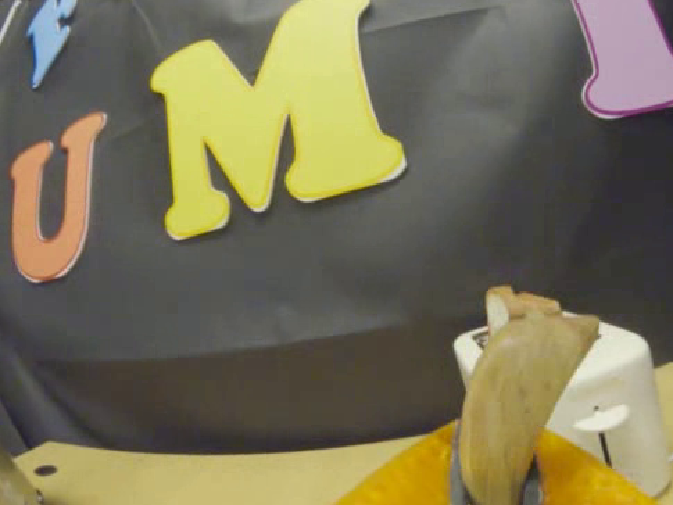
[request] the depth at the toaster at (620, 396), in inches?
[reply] 8.5
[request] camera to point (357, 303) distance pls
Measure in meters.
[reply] 0.513
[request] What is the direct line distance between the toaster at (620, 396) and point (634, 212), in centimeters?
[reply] 30.1
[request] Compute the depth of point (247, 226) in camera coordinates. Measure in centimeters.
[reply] 56.1
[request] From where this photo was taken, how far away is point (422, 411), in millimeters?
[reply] 510
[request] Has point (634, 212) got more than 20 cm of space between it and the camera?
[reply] Yes
